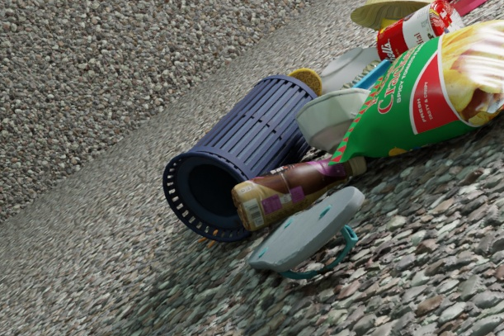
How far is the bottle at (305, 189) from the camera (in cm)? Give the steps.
Edges: (237, 211), (365, 161)
Physical size ≈ 16.9 cm
Size in pixels = sqrt((365 - 237)^2 + (211 - 161)^2) = 137 px
Focal length ≈ 760 px
Depth = focal length * physical size / size in pixels = 760 * 16.9 / 137 = 93.8 cm
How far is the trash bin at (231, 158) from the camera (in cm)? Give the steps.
Edges: (296, 78), (189, 229)
Physical size ≈ 26.2 cm
Size in pixels = sqrt((296 - 189)^2 + (229 - 78)^2) = 185 px
Depth = focal length * physical size / size in pixels = 760 * 26.2 / 185 = 107.6 cm
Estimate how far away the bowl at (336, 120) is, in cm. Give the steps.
Edges: (355, 87), (318, 150)
Physical size ≈ 9.9 cm
Size in pixels = sqrt((355 - 318)^2 + (150 - 87)^2) = 73 px
Depth = focal length * physical size / size in pixels = 760 * 9.9 / 73 = 103.1 cm
